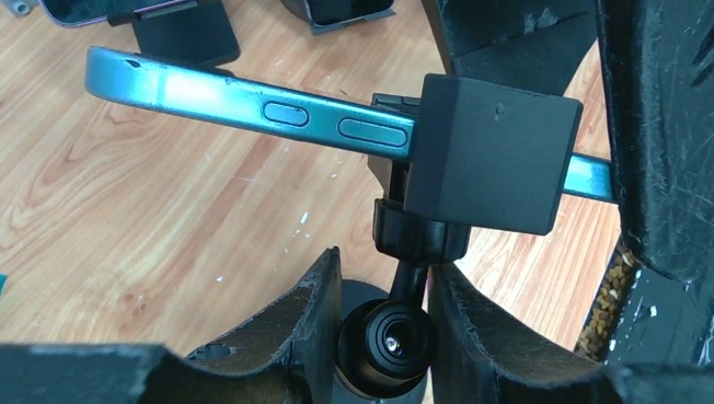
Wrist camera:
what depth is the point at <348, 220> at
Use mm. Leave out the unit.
343
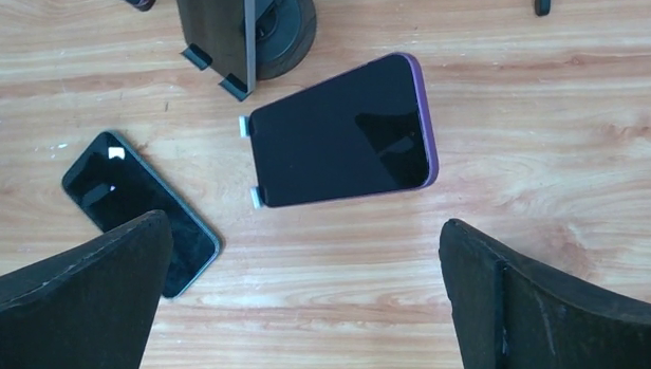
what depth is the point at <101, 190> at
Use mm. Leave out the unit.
388
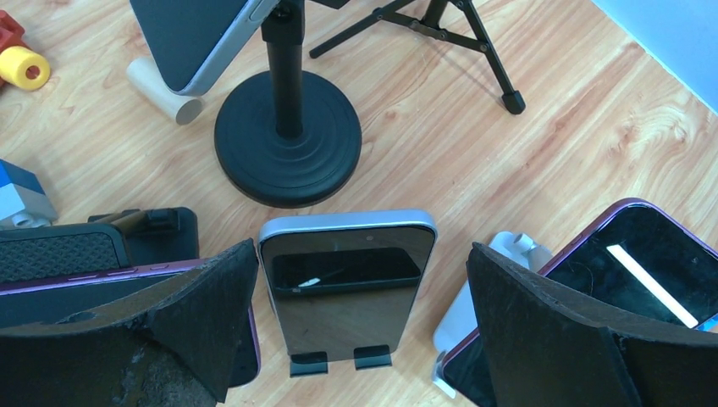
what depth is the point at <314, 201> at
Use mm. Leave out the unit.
278
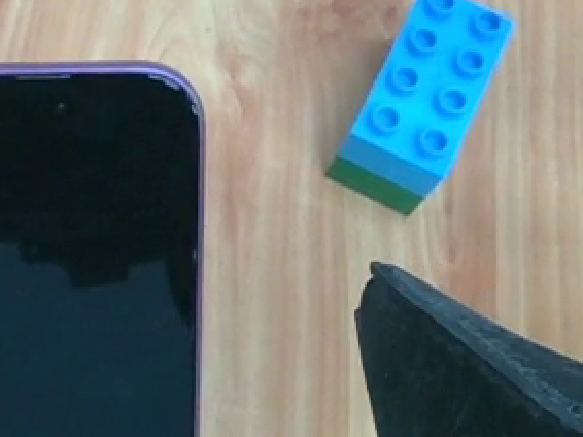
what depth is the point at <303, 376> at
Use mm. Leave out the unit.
297
